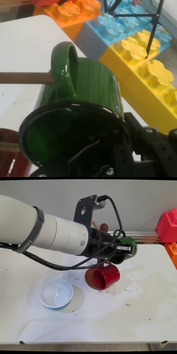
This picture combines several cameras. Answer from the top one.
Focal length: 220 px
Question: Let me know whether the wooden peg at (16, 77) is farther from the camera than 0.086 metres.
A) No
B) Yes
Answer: B)

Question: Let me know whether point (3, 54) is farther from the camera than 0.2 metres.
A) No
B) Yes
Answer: B)

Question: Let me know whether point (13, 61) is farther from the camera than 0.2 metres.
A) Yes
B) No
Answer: A)

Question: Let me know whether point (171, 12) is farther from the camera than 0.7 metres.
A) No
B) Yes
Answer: B)

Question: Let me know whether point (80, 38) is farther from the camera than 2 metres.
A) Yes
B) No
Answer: B)

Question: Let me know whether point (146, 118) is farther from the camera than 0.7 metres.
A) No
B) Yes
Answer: B)

